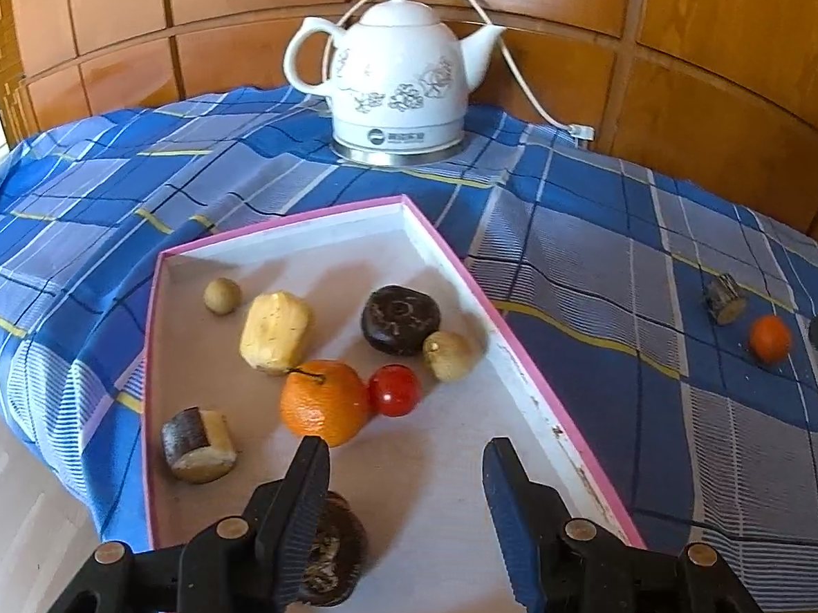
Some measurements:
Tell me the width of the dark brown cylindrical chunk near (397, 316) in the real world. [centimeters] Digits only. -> 3.9
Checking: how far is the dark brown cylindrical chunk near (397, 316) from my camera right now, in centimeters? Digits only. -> 22.6
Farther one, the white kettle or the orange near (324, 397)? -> white kettle
